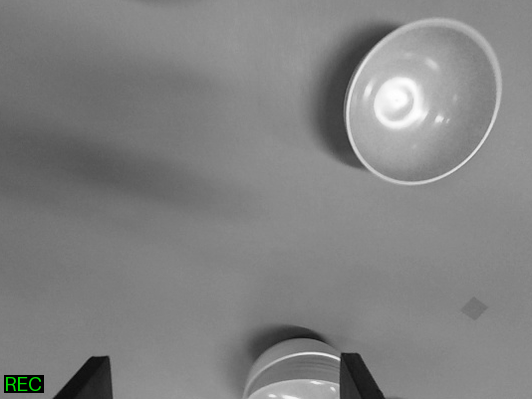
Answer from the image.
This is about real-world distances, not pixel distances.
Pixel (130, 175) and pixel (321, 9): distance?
0.232 m
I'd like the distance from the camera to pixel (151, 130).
0.362 m
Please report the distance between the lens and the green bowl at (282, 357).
0.407 m
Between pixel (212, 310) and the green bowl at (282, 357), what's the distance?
0.094 m
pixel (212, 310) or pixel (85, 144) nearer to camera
Pixel (85, 144)
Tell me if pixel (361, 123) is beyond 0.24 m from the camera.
Yes
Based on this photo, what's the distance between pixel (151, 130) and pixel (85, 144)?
0.065 m
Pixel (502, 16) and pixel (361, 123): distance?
0.160 m
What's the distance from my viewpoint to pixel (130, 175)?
0.374 m
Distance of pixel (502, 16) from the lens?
0.365 m
